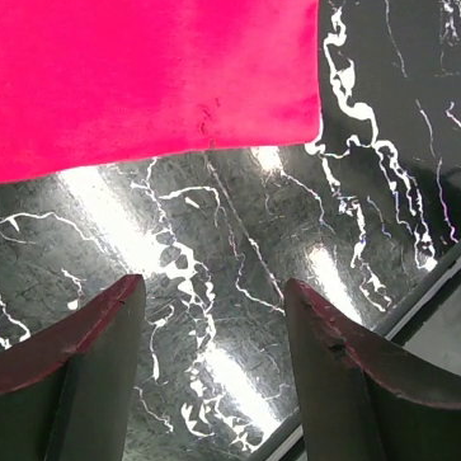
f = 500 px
<question>From the jaws, how far left or right is the pink cloth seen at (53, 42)? [mm]</question>
<answer>left 72 millimetres</answer>
<question>how far in front of the tool tip is the pink cloth, along the approach
[mm]</question>
<answer>118 millimetres</answer>
